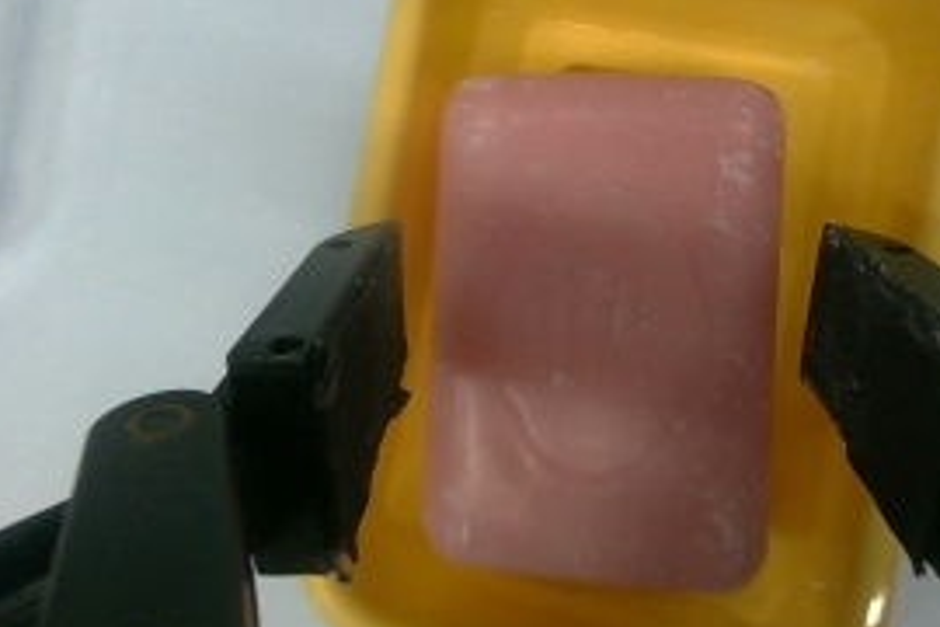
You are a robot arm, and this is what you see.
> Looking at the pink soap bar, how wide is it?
50 millimetres wide.
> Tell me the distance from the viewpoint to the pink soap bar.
I'd estimate 112 millimetres.
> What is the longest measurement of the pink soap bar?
It comes to about 76 millimetres.
